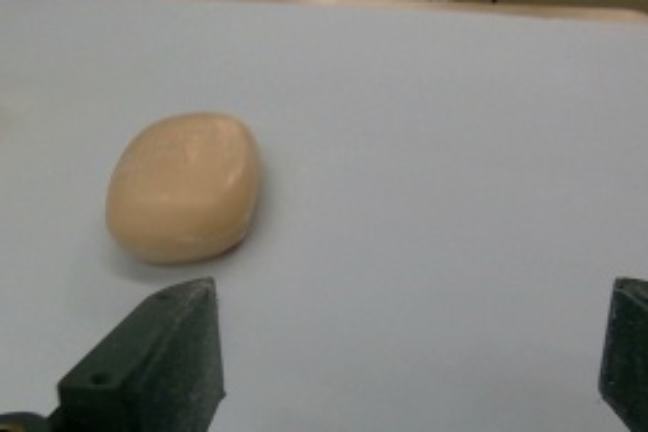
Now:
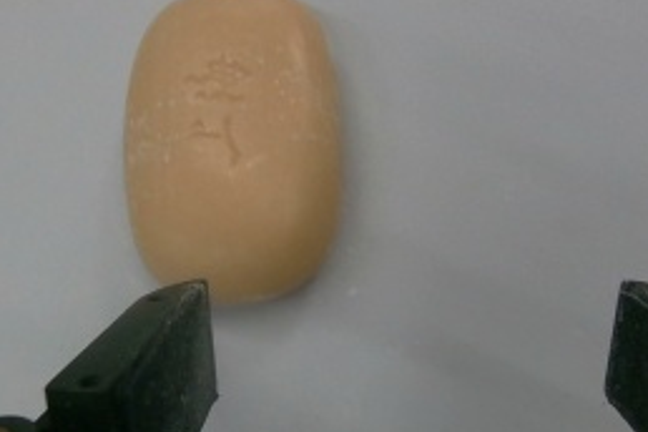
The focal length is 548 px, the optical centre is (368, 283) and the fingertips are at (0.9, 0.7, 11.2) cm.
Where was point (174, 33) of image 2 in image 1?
[154, 130]
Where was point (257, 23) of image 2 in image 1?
[211, 121]
